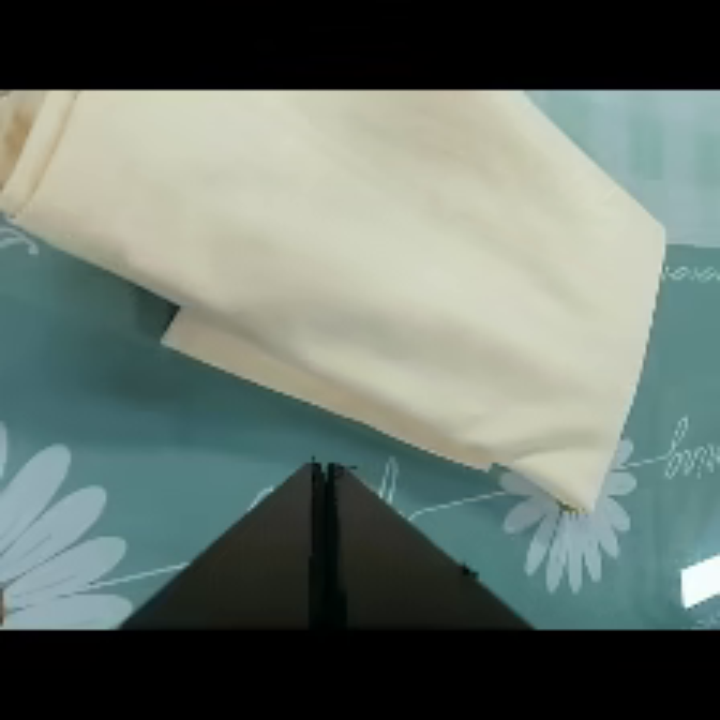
Query: From the camera, how far is pixel column 136, row 358 (inches)? Round it. Leave out the unit.
Result: 10
Query: Distance of pixel column 136, row 413 from the lens (inches)? Round it. Leave out the unit.
Result: 10
Query: Pick the nearer of pixel column 512, row 483 and pixel column 75, row 387.
Result: pixel column 75, row 387
